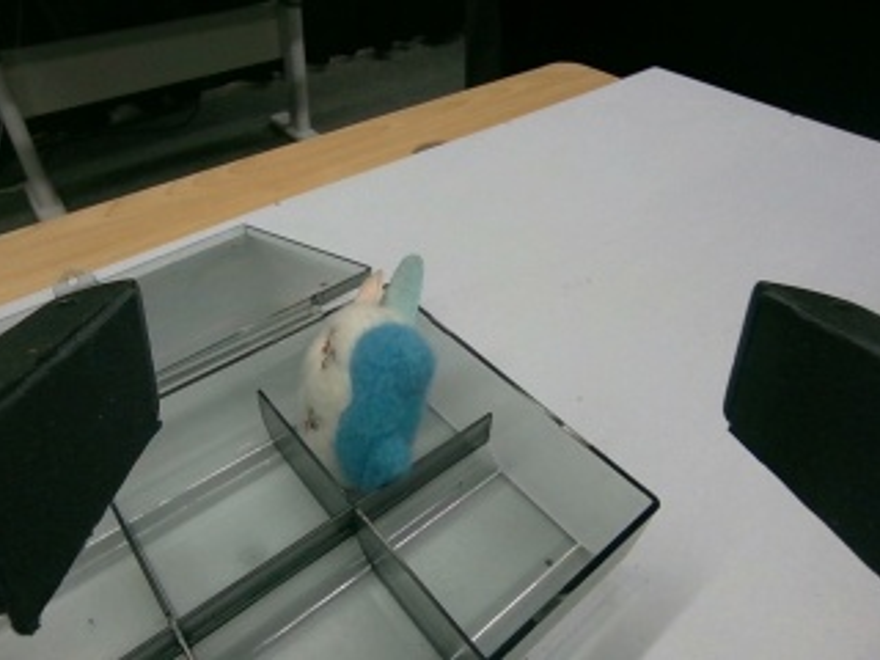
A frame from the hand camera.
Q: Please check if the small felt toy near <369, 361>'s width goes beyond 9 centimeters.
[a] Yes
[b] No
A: b
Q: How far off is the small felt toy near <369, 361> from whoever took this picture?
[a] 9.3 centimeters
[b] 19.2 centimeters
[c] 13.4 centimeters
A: b
